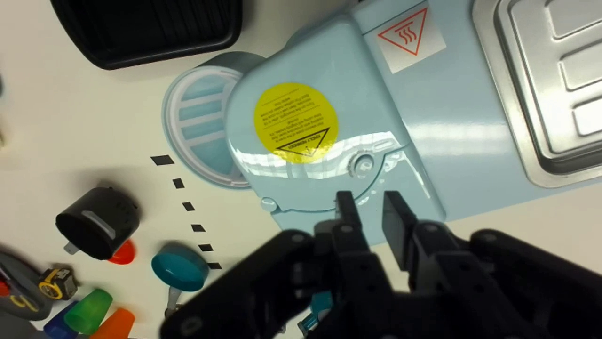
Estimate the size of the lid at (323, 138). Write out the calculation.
Physical size ≈ 12.5 cm
Opposite edges: (273, 55), (358, 196)
Size in pixels = √((358 - 273)² + (196 - 55)²) = 165 px
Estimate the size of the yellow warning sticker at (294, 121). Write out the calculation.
Physical size ≈ 6.3 cm
Opposite edges: (264, 91), (325, 152)
Size in pixels = √((325 - 264)² + (152 - 91)²) = 86 px
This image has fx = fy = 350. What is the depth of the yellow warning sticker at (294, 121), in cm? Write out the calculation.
Distance from the camera = focal length · physical size / size in pixels = 350 · 6.3 / 86 = 25.6 cm
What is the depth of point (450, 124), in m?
0.23
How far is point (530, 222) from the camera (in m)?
0.46
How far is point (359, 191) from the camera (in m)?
0.27
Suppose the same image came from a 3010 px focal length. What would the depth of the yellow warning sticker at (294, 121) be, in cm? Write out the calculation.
Distance from the camera = focal length · physical size / size in pixels = 3010 · 6.3 / 86 = 220.5 cm
